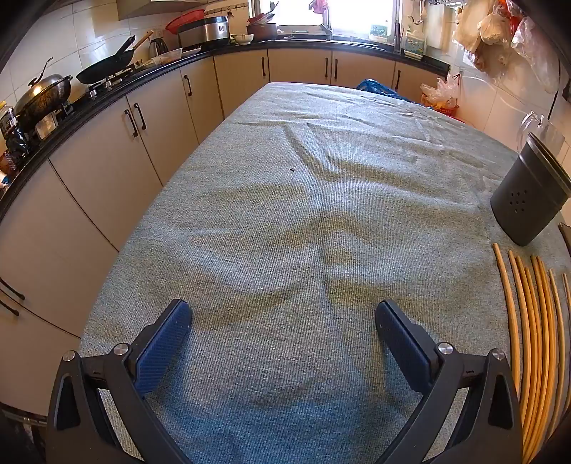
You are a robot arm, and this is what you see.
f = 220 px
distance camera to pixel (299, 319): 4.0 inches
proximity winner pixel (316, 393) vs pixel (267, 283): pixel (316, 393)
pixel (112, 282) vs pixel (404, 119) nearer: pixel (112, 282)
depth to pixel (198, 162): 7.3 inches
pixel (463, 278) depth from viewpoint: 4.3 inches
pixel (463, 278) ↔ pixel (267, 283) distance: 5.1 inches
